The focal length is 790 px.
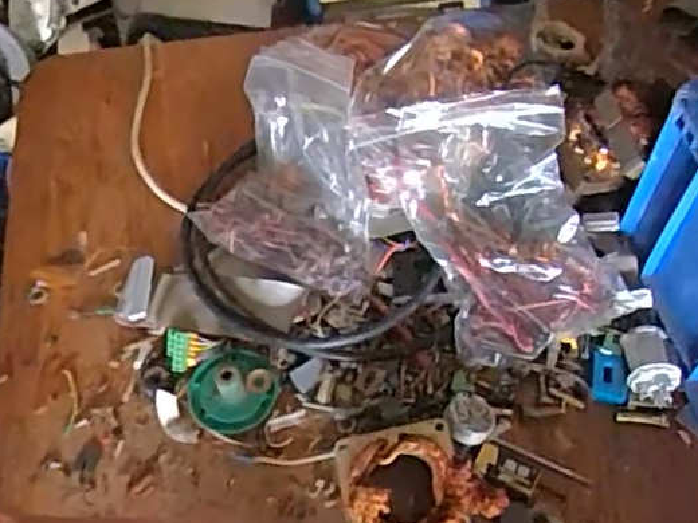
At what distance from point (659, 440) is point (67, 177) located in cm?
57.2

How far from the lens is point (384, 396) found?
0.613 m

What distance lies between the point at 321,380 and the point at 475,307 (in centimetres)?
13.5

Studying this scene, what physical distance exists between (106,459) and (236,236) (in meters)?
0.197

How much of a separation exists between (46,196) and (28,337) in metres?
0.155

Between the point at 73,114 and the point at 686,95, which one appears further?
the point at 73,114

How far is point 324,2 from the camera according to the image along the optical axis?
1121 mm

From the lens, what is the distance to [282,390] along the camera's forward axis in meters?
0.623

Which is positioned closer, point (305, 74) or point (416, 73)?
point (305, 74)

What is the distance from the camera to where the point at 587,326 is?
61.6 centimetres

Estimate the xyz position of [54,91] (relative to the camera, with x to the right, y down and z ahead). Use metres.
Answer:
(-0.312, -0.180, 0.840)

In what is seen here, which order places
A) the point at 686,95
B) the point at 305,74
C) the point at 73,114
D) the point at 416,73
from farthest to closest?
the point at 73,114 → the point at 416,73 → the point at 305,74 → the point at 686,95

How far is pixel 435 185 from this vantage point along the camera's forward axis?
0.634 metres

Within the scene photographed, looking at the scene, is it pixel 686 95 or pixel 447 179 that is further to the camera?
pixel 447 179

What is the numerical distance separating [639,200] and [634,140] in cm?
5.0

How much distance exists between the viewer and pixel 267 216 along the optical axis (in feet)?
2.129

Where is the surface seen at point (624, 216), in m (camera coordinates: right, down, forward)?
(0.228, -0.037, 0.640)

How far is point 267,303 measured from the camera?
2.082ft

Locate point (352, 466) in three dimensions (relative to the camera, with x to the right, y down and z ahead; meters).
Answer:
(0.003, 0.140, 0.542)

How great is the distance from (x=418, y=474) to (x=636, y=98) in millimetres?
338

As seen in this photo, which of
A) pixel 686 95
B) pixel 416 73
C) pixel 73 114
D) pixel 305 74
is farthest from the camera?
pixel 73 114

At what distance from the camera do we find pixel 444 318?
2.107ft

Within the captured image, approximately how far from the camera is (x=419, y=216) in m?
0.638
